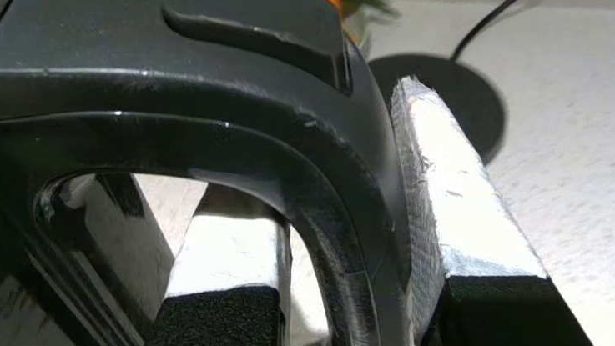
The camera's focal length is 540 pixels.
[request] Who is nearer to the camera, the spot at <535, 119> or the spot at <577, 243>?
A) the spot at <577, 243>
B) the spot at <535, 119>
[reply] A
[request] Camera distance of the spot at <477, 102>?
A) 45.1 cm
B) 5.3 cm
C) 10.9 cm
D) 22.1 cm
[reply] A
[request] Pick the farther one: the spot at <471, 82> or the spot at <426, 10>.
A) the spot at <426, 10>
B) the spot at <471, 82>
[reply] A
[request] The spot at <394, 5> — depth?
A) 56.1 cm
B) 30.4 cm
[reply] A
